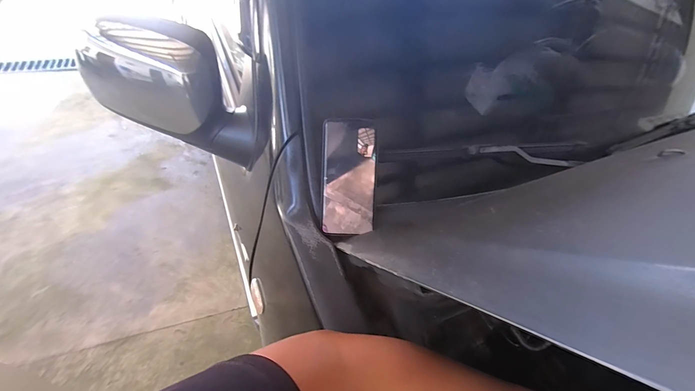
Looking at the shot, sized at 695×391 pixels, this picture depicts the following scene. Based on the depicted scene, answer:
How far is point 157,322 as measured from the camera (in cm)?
138.7

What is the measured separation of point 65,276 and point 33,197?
622mm

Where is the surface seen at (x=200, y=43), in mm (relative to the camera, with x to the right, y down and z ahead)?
(-228, -236, 483)

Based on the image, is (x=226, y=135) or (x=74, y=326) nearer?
(x=226, y=135)

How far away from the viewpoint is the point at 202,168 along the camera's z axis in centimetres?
198.1

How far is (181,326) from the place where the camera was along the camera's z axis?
4.571ft

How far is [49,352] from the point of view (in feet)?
4.033

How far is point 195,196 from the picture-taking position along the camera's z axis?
5.944 ft

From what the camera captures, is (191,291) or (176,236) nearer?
(191,291)

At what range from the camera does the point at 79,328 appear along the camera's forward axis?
1314 mm

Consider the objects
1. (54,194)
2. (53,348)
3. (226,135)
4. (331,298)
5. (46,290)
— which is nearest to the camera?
(331,298)

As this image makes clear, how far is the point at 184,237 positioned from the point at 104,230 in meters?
0.387

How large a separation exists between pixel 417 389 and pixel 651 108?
1.971m

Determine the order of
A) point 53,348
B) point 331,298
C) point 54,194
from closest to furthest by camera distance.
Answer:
point 331,298
point 53,348
point 54,194

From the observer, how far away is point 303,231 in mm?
437

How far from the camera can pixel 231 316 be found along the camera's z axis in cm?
144.4

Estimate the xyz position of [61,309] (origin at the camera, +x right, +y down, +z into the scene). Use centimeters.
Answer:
(-124.0, 49.4, 134.5)

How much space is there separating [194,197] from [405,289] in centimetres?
169.1

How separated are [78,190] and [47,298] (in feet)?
2.106

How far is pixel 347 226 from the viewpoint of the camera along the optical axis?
1.451 feet

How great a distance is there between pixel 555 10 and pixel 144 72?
1246 mm

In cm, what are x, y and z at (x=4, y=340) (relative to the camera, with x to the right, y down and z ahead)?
(-138.3, 58.3, 125.0)

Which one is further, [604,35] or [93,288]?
[604,35]
